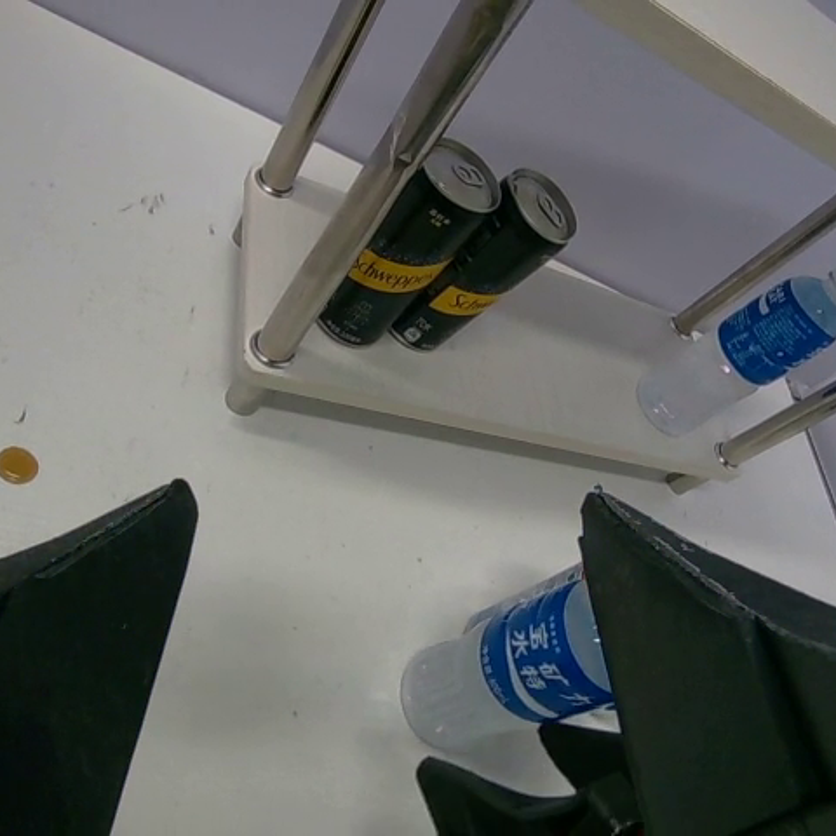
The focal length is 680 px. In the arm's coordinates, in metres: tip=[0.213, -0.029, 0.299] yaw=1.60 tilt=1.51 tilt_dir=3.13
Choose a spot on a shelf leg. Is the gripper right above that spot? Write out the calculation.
Shelf leg: at (478, 26)
Where the gripper would land: (123, 731)
Error right in the picture ≈ 0.027 m
Error up in the picture ≈ 0.223 m
Picture right, in the arm's axes = (cos(yaw), sin(yaw)) = (cos(1.60), sin(1.60)) = (-0.029, 1.000)
Picture up, in the arm's axes = (-sin(yaw), cos(yaw)) = (-1.000, -0.029)
Move = error right × picture right + error up × picture up = 0.027 × (-0.029, 1.000) + 0.223 × (-1.000, -0.029) = (-0.224, 0.021) m
New position = tip + move = (0.213, -0.029) + (-0.224, 0.021) = (-0.011, -0.008) m
Length of the move = √((-0.224)² + 0.021²) = 0.225 m
Lined up (within 0.02 m)? 0.225 ≥ 0.02, so no
